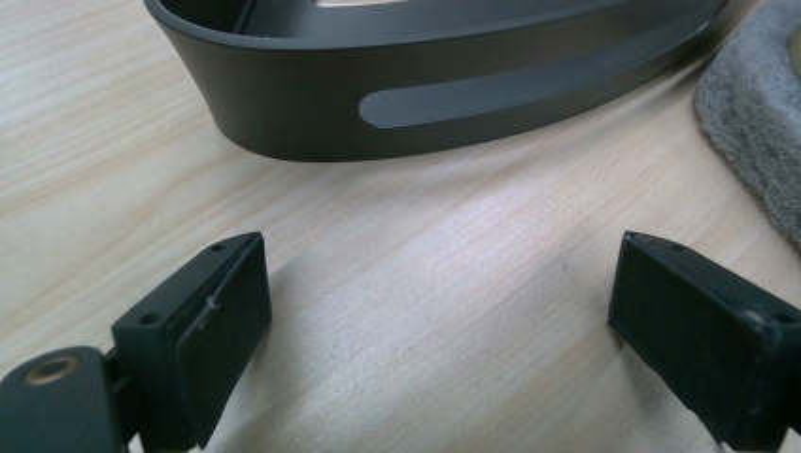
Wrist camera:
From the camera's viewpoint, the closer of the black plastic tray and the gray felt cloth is the black plastic tray.
